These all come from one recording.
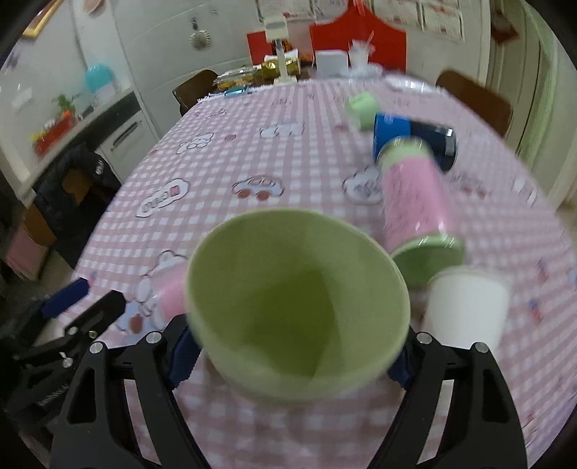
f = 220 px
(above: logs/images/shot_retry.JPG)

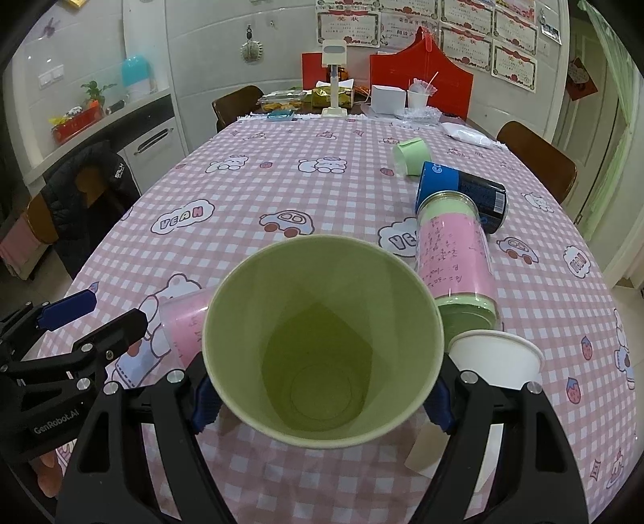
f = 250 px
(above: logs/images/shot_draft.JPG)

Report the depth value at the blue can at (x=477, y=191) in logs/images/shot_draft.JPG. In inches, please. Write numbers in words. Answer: nine inches
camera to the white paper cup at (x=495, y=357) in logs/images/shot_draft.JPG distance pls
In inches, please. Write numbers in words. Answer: four inches
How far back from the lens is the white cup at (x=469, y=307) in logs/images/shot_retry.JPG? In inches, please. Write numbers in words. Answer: four inches
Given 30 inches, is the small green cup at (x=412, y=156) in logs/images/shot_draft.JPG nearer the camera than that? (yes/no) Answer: yes
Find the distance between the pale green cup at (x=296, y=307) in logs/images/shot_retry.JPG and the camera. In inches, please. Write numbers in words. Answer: five inches
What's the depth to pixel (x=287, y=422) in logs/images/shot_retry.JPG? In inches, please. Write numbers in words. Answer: five inches
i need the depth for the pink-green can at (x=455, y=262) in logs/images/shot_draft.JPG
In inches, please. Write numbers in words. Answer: six inches
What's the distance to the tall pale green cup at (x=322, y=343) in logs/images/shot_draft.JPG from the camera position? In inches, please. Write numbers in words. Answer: five inches
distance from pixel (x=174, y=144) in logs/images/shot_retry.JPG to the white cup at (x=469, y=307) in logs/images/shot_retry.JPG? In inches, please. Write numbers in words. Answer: twenty-one inches
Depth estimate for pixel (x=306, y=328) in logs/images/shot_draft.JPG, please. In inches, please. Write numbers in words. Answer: five inches
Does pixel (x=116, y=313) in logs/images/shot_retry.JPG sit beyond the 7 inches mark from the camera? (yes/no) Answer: no
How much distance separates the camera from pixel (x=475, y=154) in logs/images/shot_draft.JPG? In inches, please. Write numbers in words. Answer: eighteen inches
